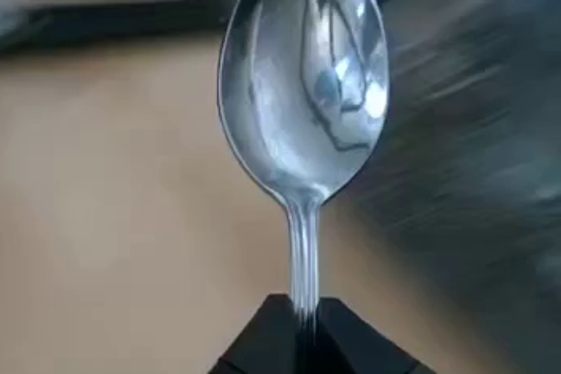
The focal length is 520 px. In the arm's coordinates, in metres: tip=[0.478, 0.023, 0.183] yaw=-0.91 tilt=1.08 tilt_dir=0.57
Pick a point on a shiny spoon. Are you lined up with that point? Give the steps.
Shiny spoon: at (305, 70)
Going straight down, the gripper lands: below the picture
Offset right in the picture ≈ -0.007 m
Offset up in the picture ≈ 0.038 m
Picture right, in the arm's axes = (cos(yaw), sin(yaw)) = (cos(-0.91), sin(-0.91)) = (0.614, -0.790)
Picture up, in the arm's axes = (-sin(yaw), cos(yaw)) = (0.790, 0.614)
Move = offset right · picture right + offset up · picture up = -0.007 · (0.614, -0.790) + 0.038 · (0.790, 0.614) = (0.026, 0.029) m
Goal = tip + move = (0.478, 0.023) + (0.026, 0.029) = (0.504, 0.052) m
Length of the move = √(0.026² + 0.029²) = 0.039 m
Lined up (within 0.02 m)? 0.039 ≥ 0.02, so no
